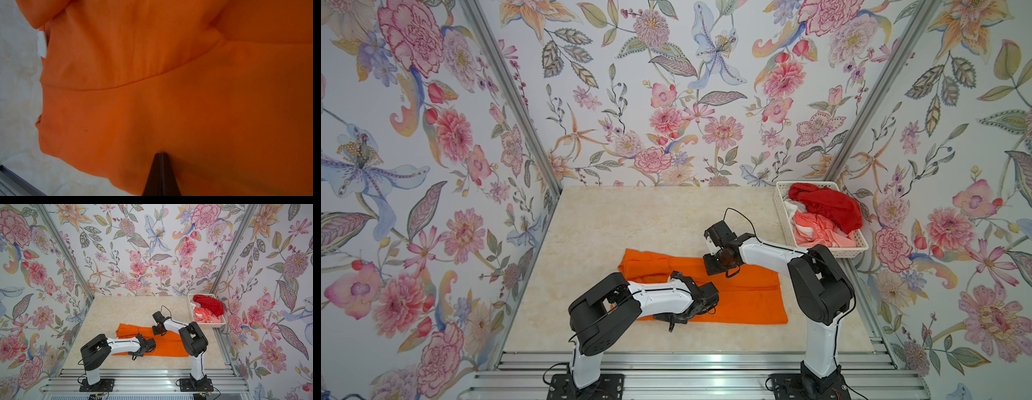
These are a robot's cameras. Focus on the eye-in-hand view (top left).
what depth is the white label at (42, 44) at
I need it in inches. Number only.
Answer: 5.6
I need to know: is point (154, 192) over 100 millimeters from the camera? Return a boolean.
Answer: false
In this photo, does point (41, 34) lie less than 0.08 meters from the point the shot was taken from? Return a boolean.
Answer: false
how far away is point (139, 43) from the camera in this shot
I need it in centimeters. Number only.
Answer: 8.8
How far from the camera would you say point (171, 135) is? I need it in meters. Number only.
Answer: 0.089
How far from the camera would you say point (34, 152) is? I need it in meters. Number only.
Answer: 0.204
